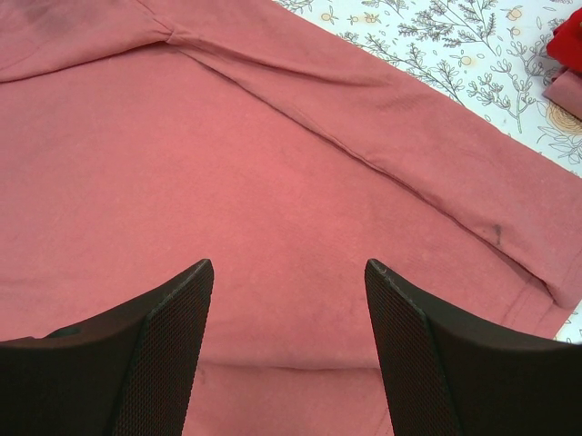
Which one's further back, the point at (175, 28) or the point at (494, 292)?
The point at (175, 28)
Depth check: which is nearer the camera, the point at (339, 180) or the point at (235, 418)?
The point at (235, 418)
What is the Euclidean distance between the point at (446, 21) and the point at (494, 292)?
24.7 centimeters
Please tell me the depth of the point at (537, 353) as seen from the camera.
4.5 centimeters
